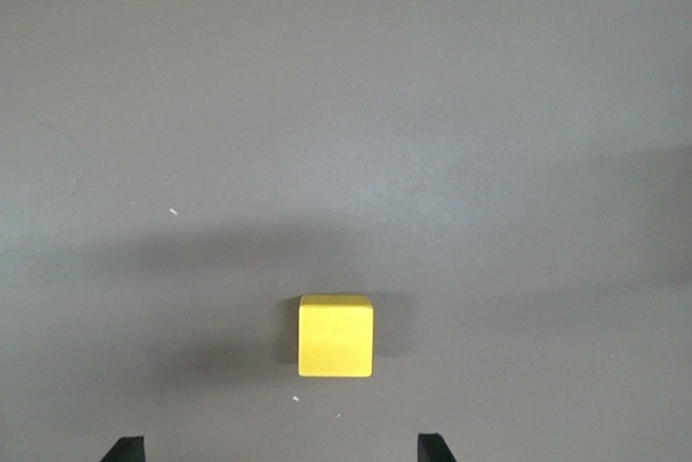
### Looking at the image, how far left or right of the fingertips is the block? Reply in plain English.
Estimate: 0.027 m right.

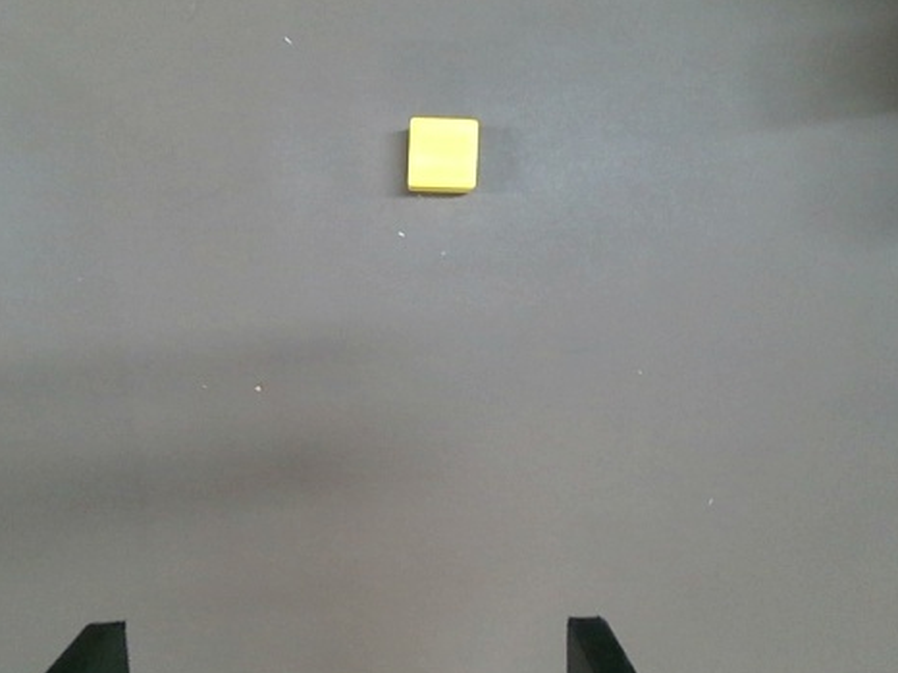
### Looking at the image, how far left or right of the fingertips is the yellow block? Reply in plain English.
Estimate: 0.050 m right.

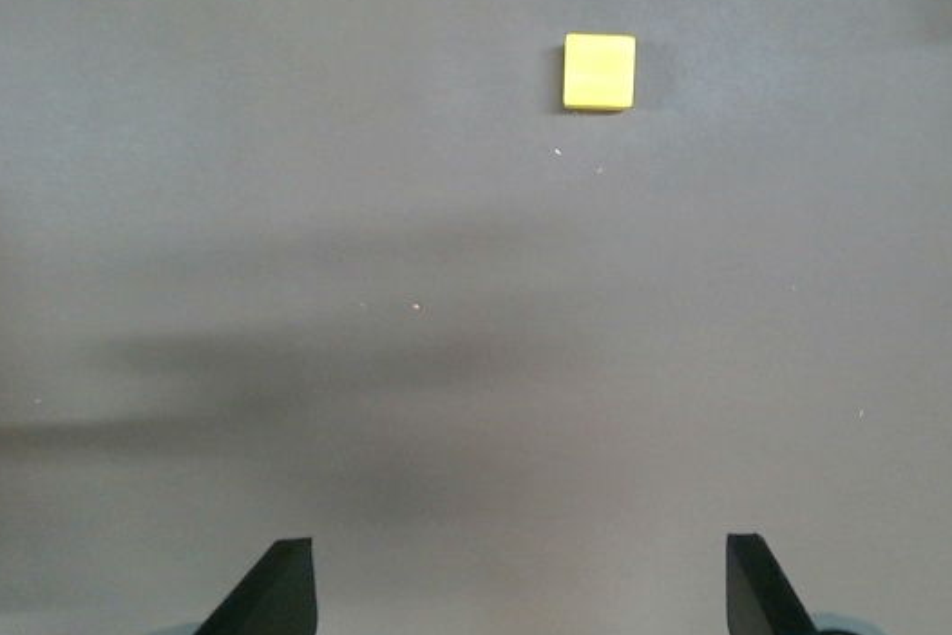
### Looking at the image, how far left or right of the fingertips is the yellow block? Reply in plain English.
Estimate: 0.038 m right.

